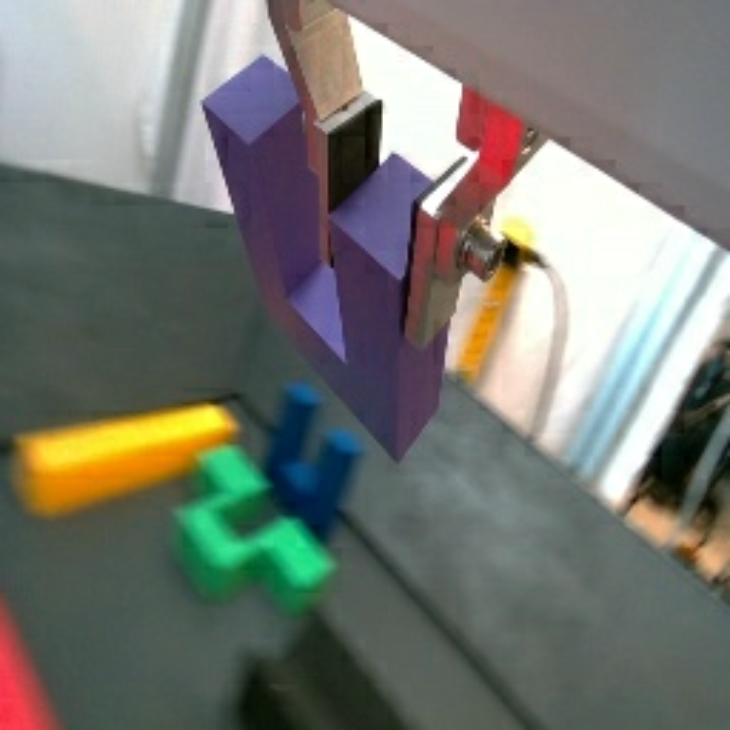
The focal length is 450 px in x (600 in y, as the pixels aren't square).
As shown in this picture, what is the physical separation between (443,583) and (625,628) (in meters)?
0.19

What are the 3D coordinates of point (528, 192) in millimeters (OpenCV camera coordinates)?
(230, -176, 593)

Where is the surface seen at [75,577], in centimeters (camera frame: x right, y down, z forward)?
(-22.2, 12.4, 35.0)

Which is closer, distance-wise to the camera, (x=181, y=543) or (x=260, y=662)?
(x=260, y=662)

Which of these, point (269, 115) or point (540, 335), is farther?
point (540, 335)

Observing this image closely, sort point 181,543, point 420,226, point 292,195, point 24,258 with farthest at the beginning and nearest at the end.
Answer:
point 24,258, point 181,543, point 292,195, point 420,226

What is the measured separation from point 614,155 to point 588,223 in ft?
1.86

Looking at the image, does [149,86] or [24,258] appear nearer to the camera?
[24,258]

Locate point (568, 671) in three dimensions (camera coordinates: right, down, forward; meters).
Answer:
(0.216, 0.231, 0.449)

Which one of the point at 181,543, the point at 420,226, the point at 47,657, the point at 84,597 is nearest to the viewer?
the point at 420,226

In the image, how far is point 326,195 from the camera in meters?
0.14

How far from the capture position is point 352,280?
0.15 metres

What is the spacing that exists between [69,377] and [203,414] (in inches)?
5.37

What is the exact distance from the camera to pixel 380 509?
543 mm

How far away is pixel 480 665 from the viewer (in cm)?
46.3

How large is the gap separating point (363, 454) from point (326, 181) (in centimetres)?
45.6

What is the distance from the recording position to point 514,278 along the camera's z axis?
0.60 m

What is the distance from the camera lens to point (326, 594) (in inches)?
17.79

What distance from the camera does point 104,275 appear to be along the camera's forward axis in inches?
19.63

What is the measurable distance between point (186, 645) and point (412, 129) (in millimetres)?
588

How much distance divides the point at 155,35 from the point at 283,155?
34.50 inches

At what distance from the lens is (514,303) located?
0.61m

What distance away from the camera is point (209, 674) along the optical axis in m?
0.34
